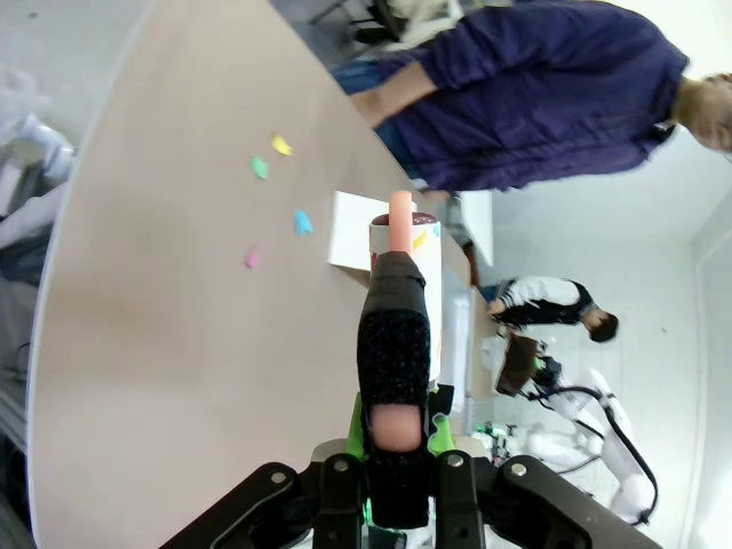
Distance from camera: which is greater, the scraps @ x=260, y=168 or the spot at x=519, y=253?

the spot at x=519, y=253

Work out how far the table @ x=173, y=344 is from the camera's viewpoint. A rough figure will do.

31cm

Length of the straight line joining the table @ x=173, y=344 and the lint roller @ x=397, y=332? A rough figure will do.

27cm

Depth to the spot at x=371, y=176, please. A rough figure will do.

65cm

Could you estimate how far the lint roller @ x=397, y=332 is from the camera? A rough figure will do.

9cm

